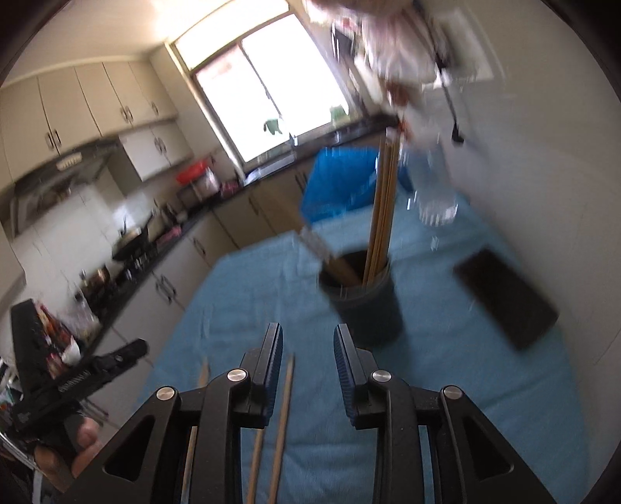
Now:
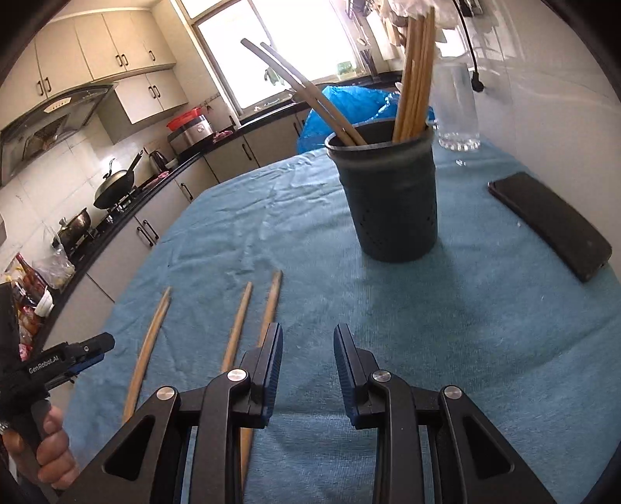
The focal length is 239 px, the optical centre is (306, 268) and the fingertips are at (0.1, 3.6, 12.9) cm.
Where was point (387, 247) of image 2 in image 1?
[363, 340]
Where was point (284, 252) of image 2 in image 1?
[295, 337]
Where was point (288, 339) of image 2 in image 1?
[299, 401]
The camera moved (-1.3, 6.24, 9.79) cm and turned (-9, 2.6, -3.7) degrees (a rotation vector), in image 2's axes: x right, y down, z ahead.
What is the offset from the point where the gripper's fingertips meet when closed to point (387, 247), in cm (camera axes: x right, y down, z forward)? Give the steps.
Match in image 1: (363, 340)
Lens distortion: too large to triangulate
Estimated depth: about 17.9 cm
Right of the camera: about 6.4 cm
Down from the camera: about -1.6 cm
From the fingertips = (right, down, depth) - fingertips = (6.4, -1.6, 17.9) - (0.1, 3.6, 12.9) = (6.3, -5.2, 5.0) cm
Between the fingers? no
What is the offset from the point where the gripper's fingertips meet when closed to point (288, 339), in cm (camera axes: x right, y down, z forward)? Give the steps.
Match in image 1: (299, 401)
Lens distortion: too large to triangulate
Estimated depth: about 17.3 cm
Right of the camera: about -1.3 cm
Down from the camera: about 5.3 cm
From the fingertips = (right, down, depth) - fingertips = (-1.3, 5.3, 17.3) - (0.1, 3.6, 12.9) = (-1.4, 1.7, 4.4) cm
Between the fingers? no
